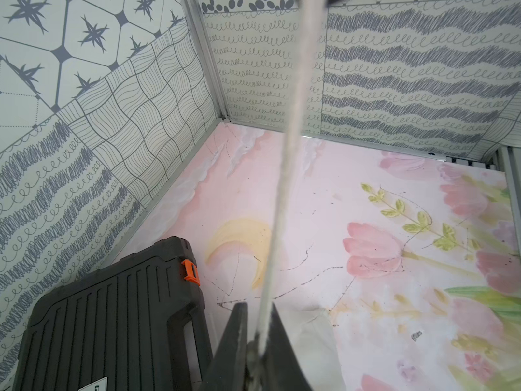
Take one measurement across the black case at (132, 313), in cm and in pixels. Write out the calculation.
Real size ≈ 29.2 cm
Edge pixels: (31, 313), (204, 313)
Size in the image = 204 - 31 = 173 px
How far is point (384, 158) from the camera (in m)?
0.521
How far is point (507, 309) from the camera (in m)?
0.323
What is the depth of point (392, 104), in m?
0.521
